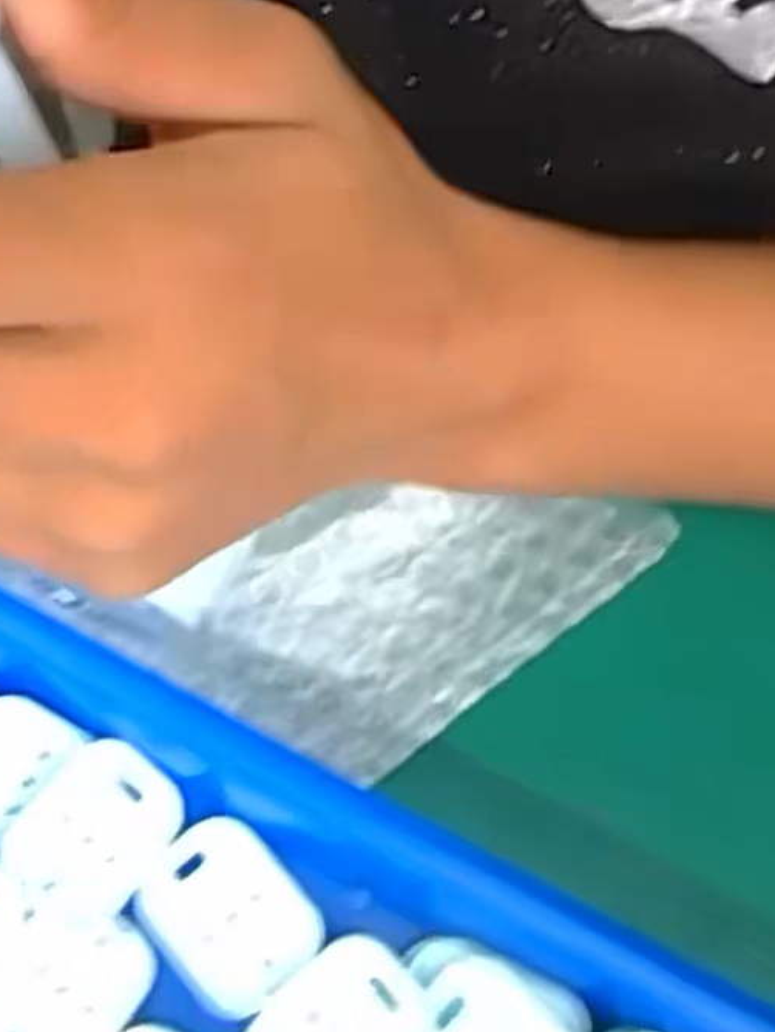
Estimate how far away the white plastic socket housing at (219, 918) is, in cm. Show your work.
Edges: (173, 842), (289, 978)
True size ~ 3.9 cm
Apparent size = sqrt((289 - 173)**2 + (978 - 842)**2) = 179 px
Focal length ~ 1100 px
Distance from the camera = focal length * true size / apparent size = 1100 * 3.9 / 179 = 24.0 cm
